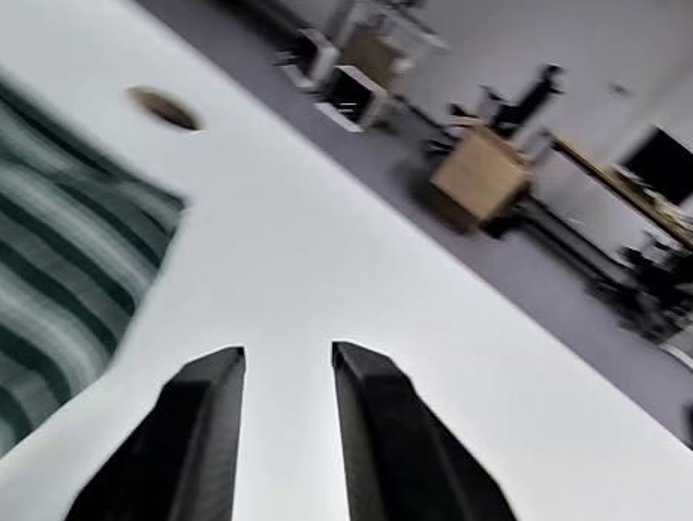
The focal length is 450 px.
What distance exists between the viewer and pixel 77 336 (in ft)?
0.560

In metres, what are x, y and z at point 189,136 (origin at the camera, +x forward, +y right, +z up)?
(0.369, -0.128, 0.100)

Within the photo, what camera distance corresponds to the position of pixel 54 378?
15.4 cm

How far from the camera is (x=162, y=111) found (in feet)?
1.229

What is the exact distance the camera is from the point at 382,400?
0.071 meters

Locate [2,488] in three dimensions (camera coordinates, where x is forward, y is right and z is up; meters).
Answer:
(0.120, -0.101, -0.067)

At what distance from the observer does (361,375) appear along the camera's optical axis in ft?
0.254

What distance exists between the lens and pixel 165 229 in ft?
0.826

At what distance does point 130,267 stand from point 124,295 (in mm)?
18

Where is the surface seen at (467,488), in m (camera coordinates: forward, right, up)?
(0.060, 0.016, -0.031)

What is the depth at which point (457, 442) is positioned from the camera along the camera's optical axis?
0.216 feet

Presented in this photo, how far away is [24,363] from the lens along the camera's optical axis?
0.150 meters

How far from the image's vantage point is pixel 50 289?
0.583 ft
